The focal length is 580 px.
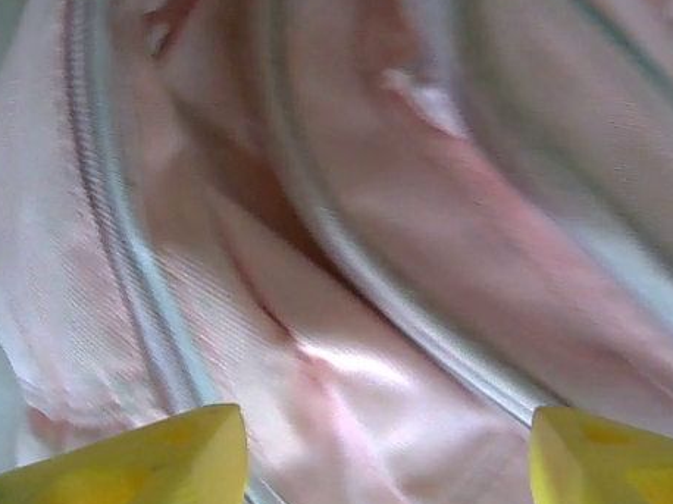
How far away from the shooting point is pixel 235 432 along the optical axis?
89 mm

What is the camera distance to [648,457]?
2.82 inches

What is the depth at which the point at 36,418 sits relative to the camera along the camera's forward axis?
176 millimetres

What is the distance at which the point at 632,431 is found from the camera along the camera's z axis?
7.9 cm

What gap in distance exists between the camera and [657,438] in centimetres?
7.7

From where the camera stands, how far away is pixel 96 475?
0.074m

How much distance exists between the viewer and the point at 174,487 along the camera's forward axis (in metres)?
0.068
